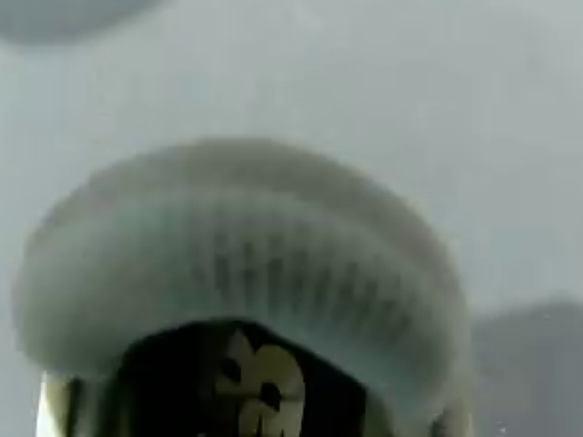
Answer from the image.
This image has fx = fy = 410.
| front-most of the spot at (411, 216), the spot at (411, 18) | The spot at (411, 216). |
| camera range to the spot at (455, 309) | 0.15 m. |
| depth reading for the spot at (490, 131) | 0.17 m. |
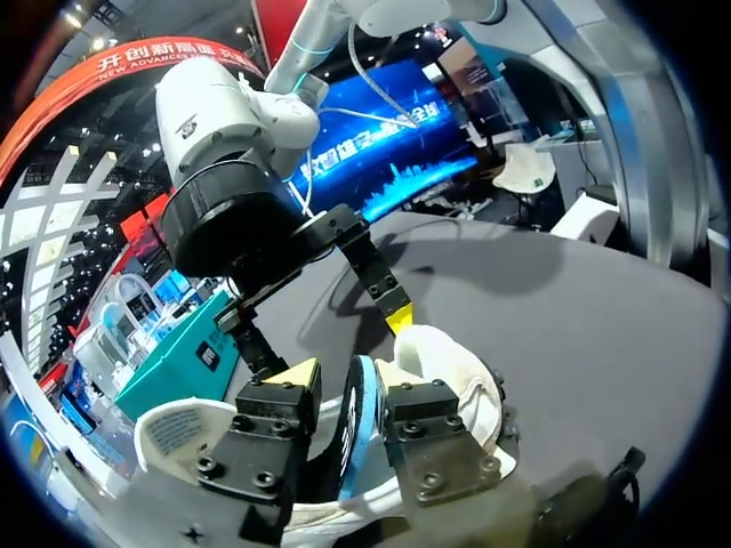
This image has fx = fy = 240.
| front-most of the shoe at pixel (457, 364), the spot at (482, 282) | The shoe at pixel (457, 364). |
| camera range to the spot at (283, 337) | 0.48 m. |
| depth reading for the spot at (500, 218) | 1.95 m. |
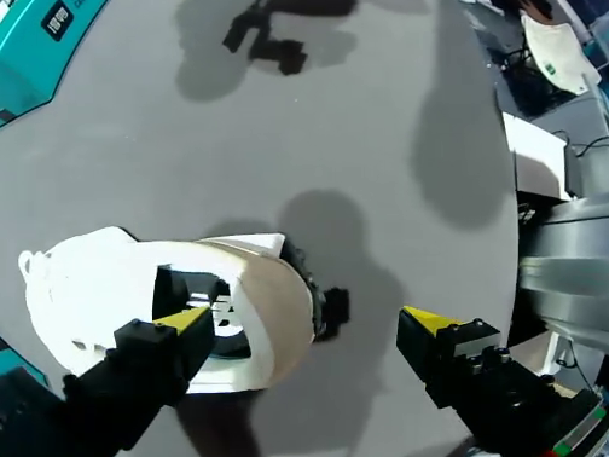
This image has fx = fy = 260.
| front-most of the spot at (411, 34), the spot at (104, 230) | The spot at (104, 230). |
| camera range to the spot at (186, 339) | 0.08 m. |
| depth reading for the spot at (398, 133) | 0.21 m. |
